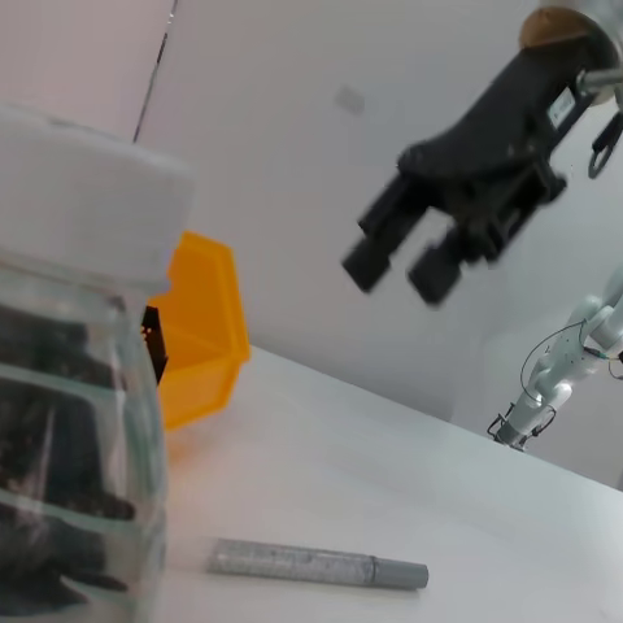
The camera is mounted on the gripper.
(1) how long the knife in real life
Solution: It measures roughly 4.4 inches.
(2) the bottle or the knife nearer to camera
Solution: The nearer one is the bottle.
